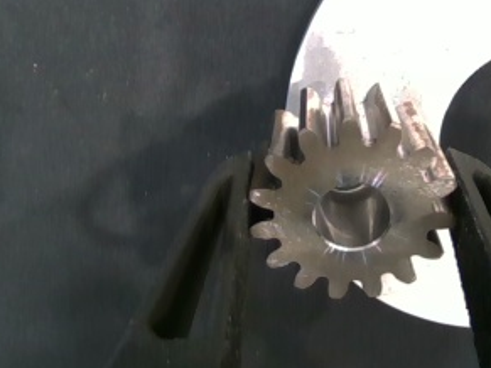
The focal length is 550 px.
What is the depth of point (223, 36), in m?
0.150
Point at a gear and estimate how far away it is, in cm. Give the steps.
Pixel: (351, 211)
Opposite edges: (266, 163), (452, 225)
Apparent span = √((452 − 266)² + (225 − 163)²) = 196 px
Physical span ≈ 3.8 cm
Depth = focal length × physical span ÷ apparent span = 550 × 3.8 ÷ 196 = 10.7 cm
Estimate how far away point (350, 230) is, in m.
0.113
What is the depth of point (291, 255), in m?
0.114
